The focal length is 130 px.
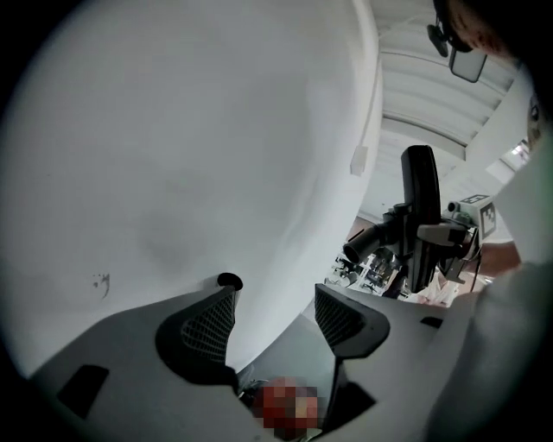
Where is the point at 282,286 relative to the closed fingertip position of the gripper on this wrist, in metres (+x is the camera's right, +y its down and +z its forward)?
(0.007, 0.129, 0.236)

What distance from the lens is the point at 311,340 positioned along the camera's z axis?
1059 mm

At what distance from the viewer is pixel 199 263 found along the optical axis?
0.11m

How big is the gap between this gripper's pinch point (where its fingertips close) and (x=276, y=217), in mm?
96

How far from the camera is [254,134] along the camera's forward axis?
0.332 feet

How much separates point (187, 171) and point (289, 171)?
120 millimetres

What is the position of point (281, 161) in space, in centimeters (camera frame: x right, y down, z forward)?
(0.4, -7.0, 14.3)

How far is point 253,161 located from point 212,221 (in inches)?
2.63

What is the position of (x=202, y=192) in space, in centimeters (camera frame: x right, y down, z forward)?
(-5.7, -2.2, 9.0)

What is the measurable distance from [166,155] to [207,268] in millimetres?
108

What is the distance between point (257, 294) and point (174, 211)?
0.23 m

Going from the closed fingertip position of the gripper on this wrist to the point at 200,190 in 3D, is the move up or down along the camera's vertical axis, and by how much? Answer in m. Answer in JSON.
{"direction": "up", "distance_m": 0.077}

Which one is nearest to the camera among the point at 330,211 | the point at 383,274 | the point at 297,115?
the point at 297,115

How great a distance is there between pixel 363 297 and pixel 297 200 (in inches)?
6.66

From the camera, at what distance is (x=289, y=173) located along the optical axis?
0.17 metres

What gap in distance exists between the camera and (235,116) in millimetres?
81

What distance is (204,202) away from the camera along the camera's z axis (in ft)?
0.31

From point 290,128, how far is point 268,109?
40mm

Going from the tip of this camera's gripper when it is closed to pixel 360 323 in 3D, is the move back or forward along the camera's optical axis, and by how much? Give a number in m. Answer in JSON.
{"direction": "back", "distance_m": 0.062}

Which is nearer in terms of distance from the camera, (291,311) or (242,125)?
(242,125)

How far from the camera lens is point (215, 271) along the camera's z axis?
131 millimetres

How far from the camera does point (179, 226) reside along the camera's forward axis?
8.4 centimetres

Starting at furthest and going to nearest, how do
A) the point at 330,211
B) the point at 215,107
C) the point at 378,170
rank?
the point at 378,170
the point at 330,211
the point at 215,107

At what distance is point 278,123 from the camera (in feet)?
0.38

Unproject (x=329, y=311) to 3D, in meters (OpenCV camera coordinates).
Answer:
(0.034, 0.059, 0.073)

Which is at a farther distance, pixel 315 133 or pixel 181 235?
pixel 315 133

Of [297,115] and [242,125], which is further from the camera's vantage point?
[297,115]
